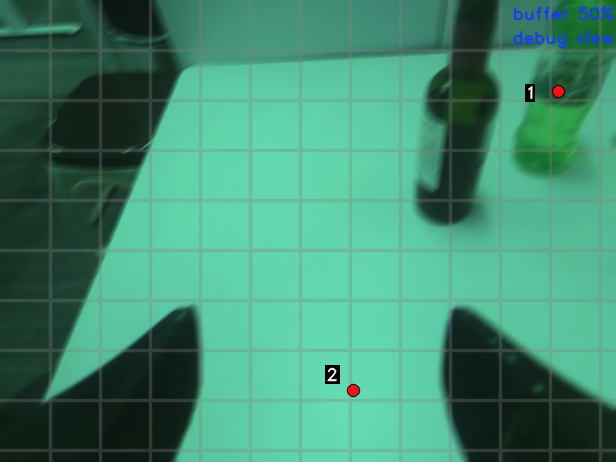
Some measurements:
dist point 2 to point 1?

Straight-line distance, point 2 to point 1: 34.2 centimetres.

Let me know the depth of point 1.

The z-distance from the camera to point 1 is 46.2 centimetres.

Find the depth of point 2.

Seen from the camera, point 2 lies at a depth of 40.6 centimetres.

